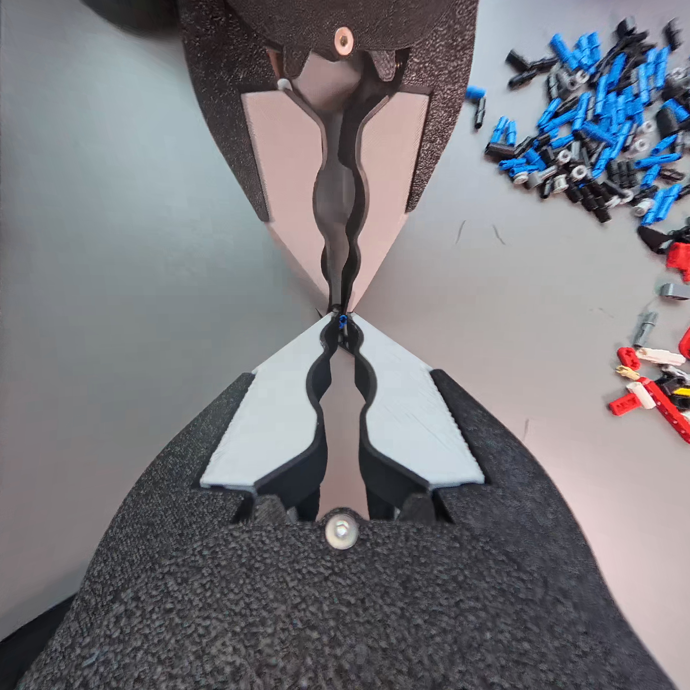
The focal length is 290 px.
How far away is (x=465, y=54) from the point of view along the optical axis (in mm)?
98

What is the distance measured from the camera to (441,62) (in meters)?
0.10

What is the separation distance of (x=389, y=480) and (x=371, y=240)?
0.10 meters

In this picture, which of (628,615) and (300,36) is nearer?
(300,36)

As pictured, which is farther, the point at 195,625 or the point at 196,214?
the point at 196,214

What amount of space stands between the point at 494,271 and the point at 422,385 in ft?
0.43

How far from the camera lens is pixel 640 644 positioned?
4.3 cm

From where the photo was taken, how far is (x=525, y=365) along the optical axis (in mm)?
184

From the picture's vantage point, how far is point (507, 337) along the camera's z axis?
0.18 meters

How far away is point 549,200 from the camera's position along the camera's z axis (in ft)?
0.60

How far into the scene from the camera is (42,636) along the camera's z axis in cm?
15.6

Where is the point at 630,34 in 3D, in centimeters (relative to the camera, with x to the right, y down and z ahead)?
(17.6, -19.2, 17.9)

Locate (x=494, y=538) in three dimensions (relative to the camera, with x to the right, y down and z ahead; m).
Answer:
(0.028, 0.036, 0.054)

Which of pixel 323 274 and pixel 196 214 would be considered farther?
pixel 196 214

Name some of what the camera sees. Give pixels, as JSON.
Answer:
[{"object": "blue pin", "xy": [341, 321]}]

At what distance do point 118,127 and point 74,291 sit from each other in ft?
0.33

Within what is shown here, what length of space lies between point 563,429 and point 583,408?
19 millimetres

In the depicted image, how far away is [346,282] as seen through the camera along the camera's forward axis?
0.500 feet
